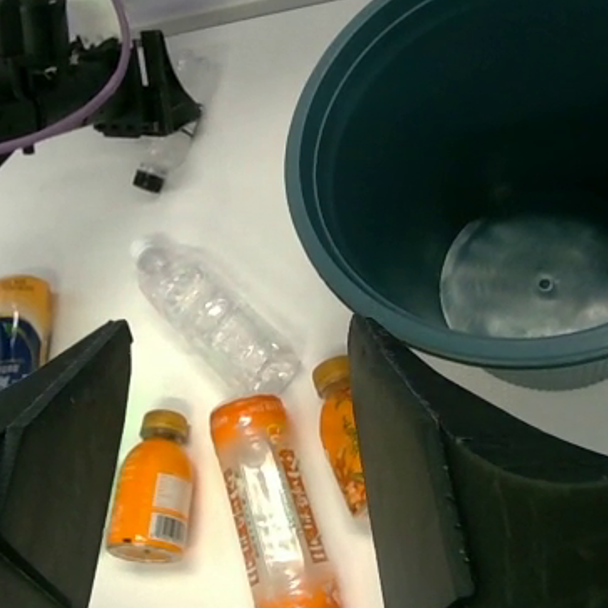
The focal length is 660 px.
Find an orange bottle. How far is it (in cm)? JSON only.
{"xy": [152, 500], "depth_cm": 51.1}
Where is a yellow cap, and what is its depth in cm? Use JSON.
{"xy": [331, 373], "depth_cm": 51.4}
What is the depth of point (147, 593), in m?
0.555
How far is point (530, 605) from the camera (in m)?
0.056
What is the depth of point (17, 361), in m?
0.646
